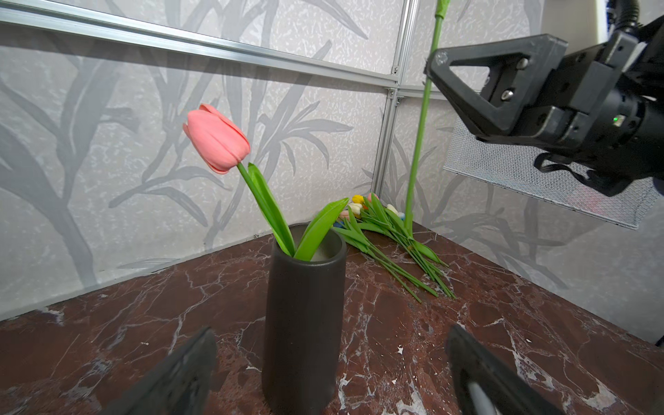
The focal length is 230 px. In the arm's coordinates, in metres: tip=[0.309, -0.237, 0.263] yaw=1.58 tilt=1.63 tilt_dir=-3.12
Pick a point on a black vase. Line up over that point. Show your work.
Black vase: pixel (305, 286)
Spot straight below the gripper: below the picture
Error right in the picture: about -0.014 m
Error up in the picture: about 0.098 m
Picture right, in the arm's axes = (cos(yaw), sin(yaw)) = (cos(1.58), sin(1.58)) = (-0.009, 1.000)
Picture up, in the arm's axes = (-sin(yaw), cos(yaw)) = (-1.000, -0.009)
Move = error right * picture right + error up * picture up = -0.014 * (-0.009, 1.000) + 0.098 * (-1.000, -0.009) = (-0.098, -0.015) m
Target = tip + move = (0.309, -0.237) + (-0.098, -0.015) = (0.211, -0.252) m
Distance to move = sqrt((-0.098)^2 + (-0.015)^2) = 0.099 m
Already lined up (within 0.02 m)? 0.099 >= 0.02, so no
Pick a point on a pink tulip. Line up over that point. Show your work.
Pink tulip: pixel (218, 139)
Spot straight below the gripper: below the picture
Error right in the picture: about -0.087 m
Error up in the picture: about 0.112 m
Picture right, in the arm's axes = (cos(yaw), sin(yaw)) = (cos(1.58), sin(1.58)) = (-0.009, 1.000)
Picture up, in the arm's axes = (-sin(yaw), cos(yaw)) = (-1.000, -0.009)
Move = error right * picture right + error up * picture up = -0.087 * (-0.009, 1.000) + 0.112 * (-1.000, -0.009) = (-0.111, -0.088) m
Target = tip + move = (0.309, -0.237) + (-0.111, -0.088) = (0.198, -0.325) m
Distance to move = sqrt((-0.111)^2 + (-0.088)^2) = 0.142 m
Already lined up (within 0.02 m)? 0.142 >= 0.02, so no
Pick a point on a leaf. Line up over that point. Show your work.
Leaf: pixel (319, 227)
Spot straight below the gripper: below the picture
Error right in the picture: about -0.007 m
Error up in the picture: about 0.113 m
Picture right, in the arm's axes = (cos(yaw), sin(yaw)) = (cos(1.58), sin(1.58)) = (-0.009, 1.000)
Picture up, in the arm's axes = (-sin(yaw), cos(yaw)) = (-1.000, -0.009)
Move = error right * picture right + error up * picture up = -0.007 * (-0.009, 1.000) + 0.113 * (-1.000, -0.009) = (-0.113, -0.008) m
Target = tip + move = (0.309, -0.237) + (-0.113, -0.008) = (0.196, -0.245) m
Distance to move = sqrt((-0.113)^2 + (-0.008)^2) = 0.113 m
Already lined up (within 0.02 m)? 0.113 >= 0.02, so no
